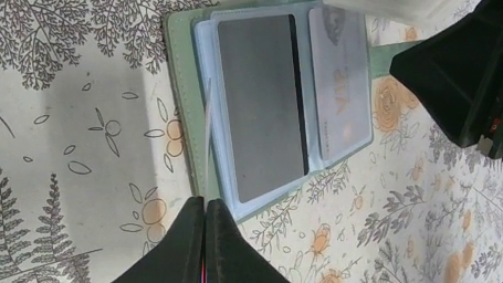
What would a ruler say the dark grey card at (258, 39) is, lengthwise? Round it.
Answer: approx. 8 cm
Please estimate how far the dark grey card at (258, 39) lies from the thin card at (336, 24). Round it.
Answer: approx. 7 cm
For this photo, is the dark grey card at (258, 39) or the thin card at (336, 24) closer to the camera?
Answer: the dark grey card
